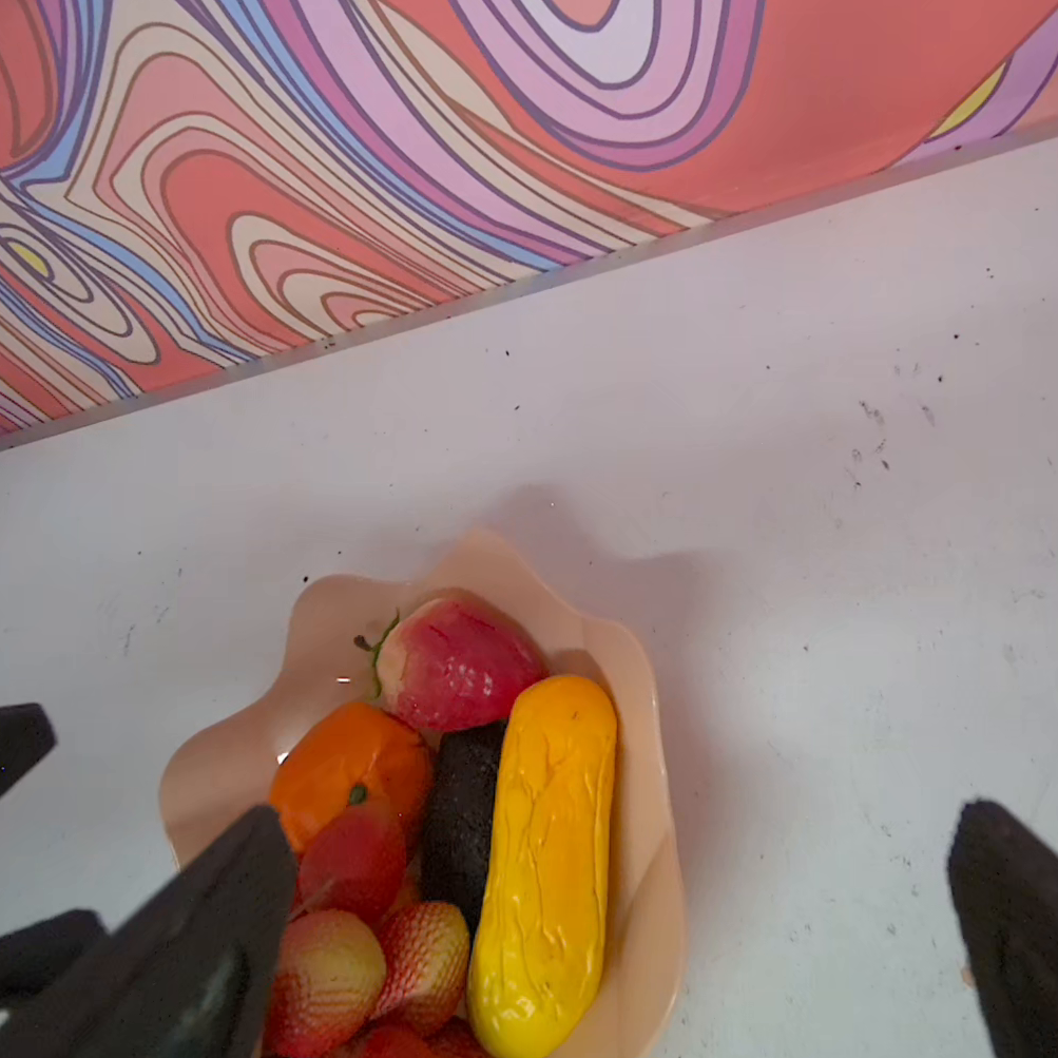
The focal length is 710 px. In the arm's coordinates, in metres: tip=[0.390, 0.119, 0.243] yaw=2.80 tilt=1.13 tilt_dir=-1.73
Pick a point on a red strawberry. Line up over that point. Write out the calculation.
Red strawberry: at (422, 939)
Where the gripper would land: (820, 937)
Gap right in the image: about -0.129 m
Gap up in the image: about 0.000 m
Image right, in the arm's axes = (cos(yaw), sin(yaw)) = (cos(2.80), sin(2.80)) = (-0.942, 0.335)
Image up, in the arm's axes = (-sin(yaw), cos(yaw)) = (-0.335, -0.942)
Move = gap right * image right + gap up * image up = -0.129 * (-0.942, 0.335) + 0.000 * (-0.335, -0.942) = (0.122, -0.043) m
Target = tip + move = (0.390, 0.119) + (0.122, -0.043) = (0.512, 0.076) m
Distance to move = sqrt(0.122^2 + (-0.043)^2) = 0.129 m
Lined up already (within 0.02 m)? 0.129 >= 0.02, so no
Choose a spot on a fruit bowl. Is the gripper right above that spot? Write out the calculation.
Fruit bowl: at (211, 786)
Where the gripper would land: (820, 937)
Gap right in the image: about -0.264 m
Gap up in the image: about 0.060 m
Image right, in the arm's axes = (cos(yaw), sin(yaw)) = (cos(2.80), sin(2.80)) = (-0.942, 0.335)
Image up, in the arm's axes = (-sin(yaw), cos(yaw)) = (-0.335, -0.942)
Move = gap right * image right + gap up * image up = -0.264 * (-0.942, 0.335) + 0.060 * (-0.335, -0.942) = (0.229, -0.145) m
Target = tip + move = (0.390, 0.119) + (0.229, -0.145) = (0.619, -0.026) m
Distance to move = sqrt(0.229^2 + (-0.145)^2) = 0.271 m
Lined up (within 0.02 m)? 0.271 >= 0.02, so no
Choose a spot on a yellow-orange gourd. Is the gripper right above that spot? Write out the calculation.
Yellow-orange gourd: at (541, 935)
Where the gripper would land: (820, 937)
Gap right in the image: about -0.088 m
Gap up in the image: about 0.000 m
Image right, in the arm's axes = (cos(yaw), sin(yaw)) = (cos(2.80), sin(2.80)) = (-0.942, 0.335)
Image up, in the arm's axes = (-sin(yaw), cos(yaw)) = (-0.335, -0.942)
Move = gap right * image right + gap up * image up = -0.088 * (-0.942, 0.335) + 0.000 * (-0.335, -0.942) = (0.083, -0.029) m
Target = tip + move = (0.390, 0.119) + (0.083, -0.029) = (0.473, 0.090) m
Distance to move = sqrt(0.083^2 + (-0.029)^2) = 0.088 m
Lined up (within 0.02 m)? 0.088 >= 0.02, so no
